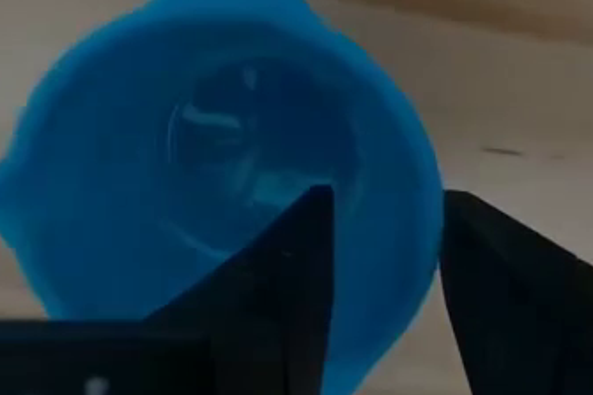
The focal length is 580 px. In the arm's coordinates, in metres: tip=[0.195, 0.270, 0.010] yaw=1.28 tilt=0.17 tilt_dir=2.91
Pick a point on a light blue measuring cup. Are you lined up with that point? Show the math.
Light blue measuring cup: pixel (197, 149)
Spot straight below the gripper: (390, 200)
Error right in the picture ≈ -0.043 m
Error up in the picture ≈ 0.009 m
Picture right, in the arm's axes = (cos(yaw), sin(yaw)) = (cos(1.28), sin(1.28)) = (0.287, 0.958)
Picture up, in the arm's axes = (-sin(yaw), cos(yaw)) = (-0.958, 0.287)
Move = error right * picture right + error up * picture up = -0.043 * (0.287, 0.958) + 0.009 * (-0.958, 0.287) = (-0.021, -0.039) m
Target = tip + move = (0.195, 0.270) + (-0.021, -0.039) = (0.174, 0.231) m
Distance to move = sqrt((-0.021)^2 + (-0.039)^2) = 0.044 m
Lined up (within 0.02 m)? 0.044 >= 0.02, so no
